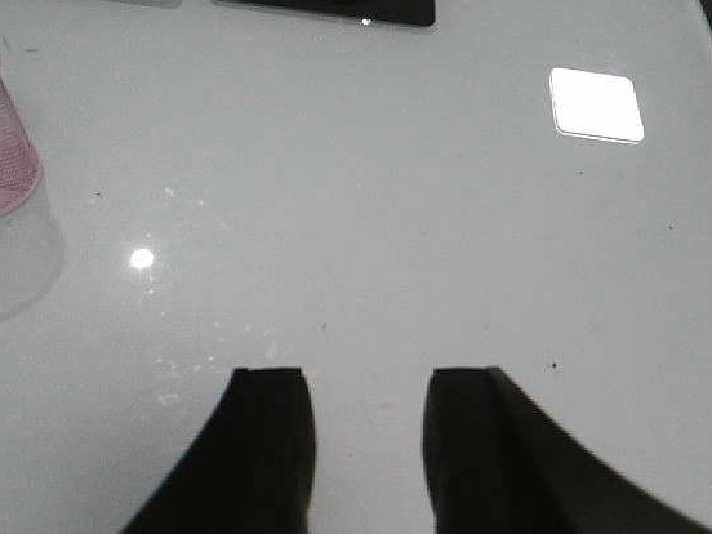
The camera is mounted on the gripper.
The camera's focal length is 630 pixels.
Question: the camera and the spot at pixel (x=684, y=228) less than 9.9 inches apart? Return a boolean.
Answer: False

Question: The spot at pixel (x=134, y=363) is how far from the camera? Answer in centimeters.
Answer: 38.1 centimeters

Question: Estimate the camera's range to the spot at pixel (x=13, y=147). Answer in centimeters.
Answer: 39.9 centimeters

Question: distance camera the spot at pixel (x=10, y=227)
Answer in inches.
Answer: 16.5 inches

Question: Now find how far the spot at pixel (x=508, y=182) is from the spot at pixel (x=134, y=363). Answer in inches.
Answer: 11.7 inches

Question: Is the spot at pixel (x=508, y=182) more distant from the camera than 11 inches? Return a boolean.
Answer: True

